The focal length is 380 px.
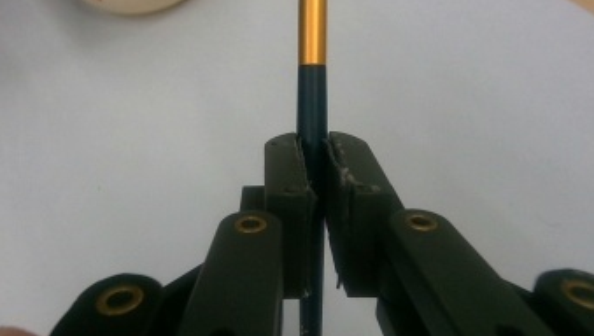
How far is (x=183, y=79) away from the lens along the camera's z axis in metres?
0.216

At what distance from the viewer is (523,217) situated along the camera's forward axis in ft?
0.573

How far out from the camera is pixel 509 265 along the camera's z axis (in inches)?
6.56

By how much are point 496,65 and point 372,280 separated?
0.578 feet

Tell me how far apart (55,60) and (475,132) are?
243 mm

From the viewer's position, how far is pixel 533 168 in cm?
18.4

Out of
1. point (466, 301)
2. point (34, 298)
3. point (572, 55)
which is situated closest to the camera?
point (466, 301)

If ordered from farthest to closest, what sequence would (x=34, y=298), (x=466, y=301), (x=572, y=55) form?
(x=572, y=55)
(x=34, y=298)
(x=466, y=301)

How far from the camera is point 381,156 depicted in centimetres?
19.1

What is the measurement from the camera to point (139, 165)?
0.641 ft

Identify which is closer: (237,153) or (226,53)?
(237,153)

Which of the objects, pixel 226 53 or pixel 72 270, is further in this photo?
pixel 226 53

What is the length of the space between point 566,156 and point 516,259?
6.0 cm

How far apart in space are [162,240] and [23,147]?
0.100 metres

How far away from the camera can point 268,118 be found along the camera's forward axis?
203 mm

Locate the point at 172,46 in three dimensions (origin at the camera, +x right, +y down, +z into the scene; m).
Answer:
(-0.074, -0.073, 0.226)

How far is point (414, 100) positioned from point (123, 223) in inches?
6.32

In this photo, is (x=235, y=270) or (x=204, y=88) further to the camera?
(x=204, y=88)

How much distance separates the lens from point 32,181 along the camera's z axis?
19.5 centimetres

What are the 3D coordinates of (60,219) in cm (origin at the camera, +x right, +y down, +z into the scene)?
(-11.9, 2.6, 18.6)

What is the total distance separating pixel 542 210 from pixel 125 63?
23.3 cm

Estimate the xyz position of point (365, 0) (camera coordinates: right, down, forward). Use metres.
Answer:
(0.041, -0.101, 0.233)

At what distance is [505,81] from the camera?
0.205 metres
